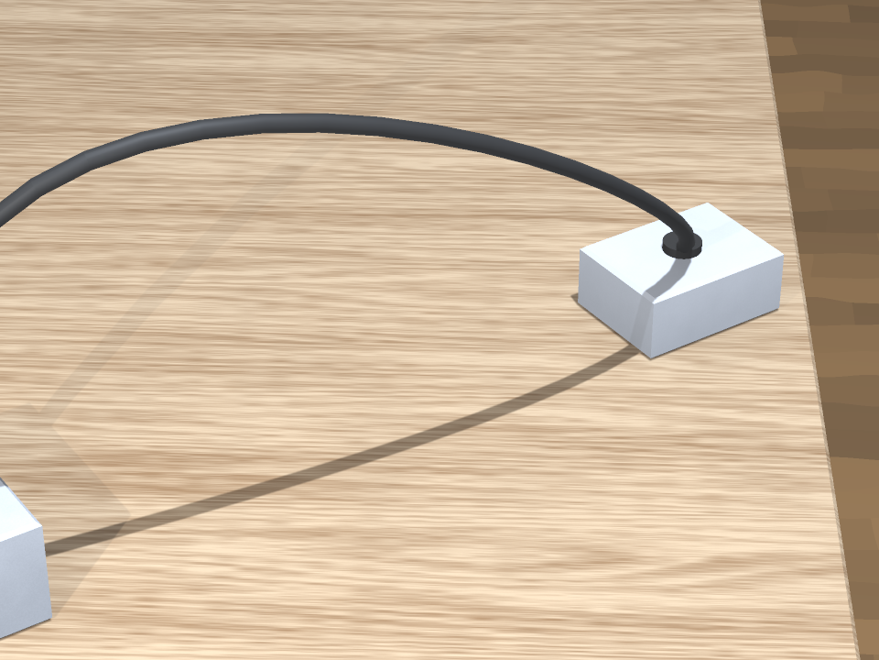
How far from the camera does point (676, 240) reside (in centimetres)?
133.1

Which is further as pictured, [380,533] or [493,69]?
[493,69]

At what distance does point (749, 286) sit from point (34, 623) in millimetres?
428

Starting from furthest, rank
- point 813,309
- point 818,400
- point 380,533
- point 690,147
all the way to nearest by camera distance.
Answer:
point 813,309 > point 690,147 > point 818,400 > point 380,533

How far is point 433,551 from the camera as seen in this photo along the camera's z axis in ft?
3.873

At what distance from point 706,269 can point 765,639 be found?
254 millimetres

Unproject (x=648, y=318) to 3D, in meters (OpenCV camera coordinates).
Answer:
(0.108, -0.006, 1.301)

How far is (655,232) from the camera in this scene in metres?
1.348

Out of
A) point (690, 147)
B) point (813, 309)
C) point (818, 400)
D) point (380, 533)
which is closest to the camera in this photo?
point (380, 533)

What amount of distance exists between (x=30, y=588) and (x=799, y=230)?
182.8 cm

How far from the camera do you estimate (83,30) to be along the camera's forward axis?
162.9 cm

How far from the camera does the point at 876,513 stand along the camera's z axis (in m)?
2.404

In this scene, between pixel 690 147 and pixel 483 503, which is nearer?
pixel 483 503

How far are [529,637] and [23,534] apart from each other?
0.230 m

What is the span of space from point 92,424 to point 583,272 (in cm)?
27.5

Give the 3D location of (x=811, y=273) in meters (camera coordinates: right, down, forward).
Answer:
(0.410, -0.062, 2.762)

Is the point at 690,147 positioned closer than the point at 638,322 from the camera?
No

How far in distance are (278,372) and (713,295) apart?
23.1cm

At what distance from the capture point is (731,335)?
1333 millimetres

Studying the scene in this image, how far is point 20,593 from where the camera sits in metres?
1.120

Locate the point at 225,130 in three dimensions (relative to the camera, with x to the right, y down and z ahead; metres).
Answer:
(-0.088, -0.082, 1.031)

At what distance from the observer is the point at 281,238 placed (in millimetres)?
1414

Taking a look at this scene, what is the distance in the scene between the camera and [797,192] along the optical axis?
9.543ft
